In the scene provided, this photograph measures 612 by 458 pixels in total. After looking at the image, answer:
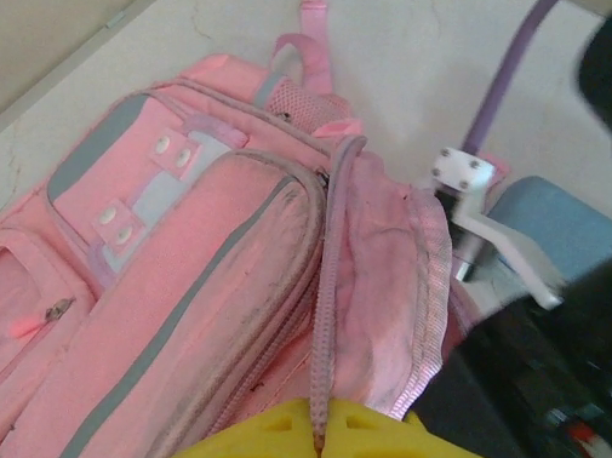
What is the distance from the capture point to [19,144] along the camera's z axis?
45.2cm

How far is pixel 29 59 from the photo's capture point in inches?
18.89

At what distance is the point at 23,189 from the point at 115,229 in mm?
148

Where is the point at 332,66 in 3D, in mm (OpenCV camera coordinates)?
(25, -155, 458)

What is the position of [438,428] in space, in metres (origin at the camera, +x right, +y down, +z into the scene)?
(0.057, 0.086, 0.200)

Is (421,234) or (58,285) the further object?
(58,285)

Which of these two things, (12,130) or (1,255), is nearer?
(1,255)

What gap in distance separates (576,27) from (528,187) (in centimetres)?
21.2

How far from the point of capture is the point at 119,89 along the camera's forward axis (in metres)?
0.47

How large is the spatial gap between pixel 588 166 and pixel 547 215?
9.1 centimetres

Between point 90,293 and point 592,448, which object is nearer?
point 592,448

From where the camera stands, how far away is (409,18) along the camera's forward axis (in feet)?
1.56

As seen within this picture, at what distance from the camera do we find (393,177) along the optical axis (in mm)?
405

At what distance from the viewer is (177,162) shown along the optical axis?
0.36m

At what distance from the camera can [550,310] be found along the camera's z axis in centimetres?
18.0

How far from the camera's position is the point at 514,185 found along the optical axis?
1.182ft

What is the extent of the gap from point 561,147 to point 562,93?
2.23 inches
